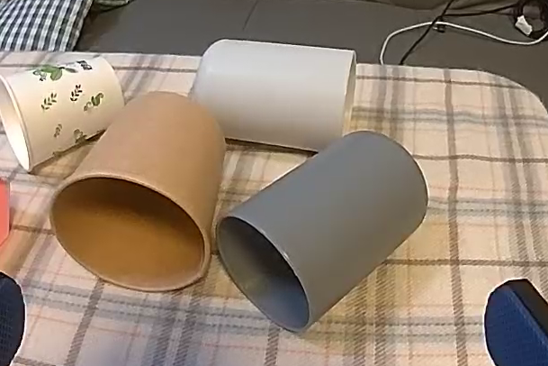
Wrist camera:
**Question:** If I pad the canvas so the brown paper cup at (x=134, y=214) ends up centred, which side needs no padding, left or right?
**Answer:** right

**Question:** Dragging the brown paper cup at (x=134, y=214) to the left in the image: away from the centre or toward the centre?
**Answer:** away from the centre

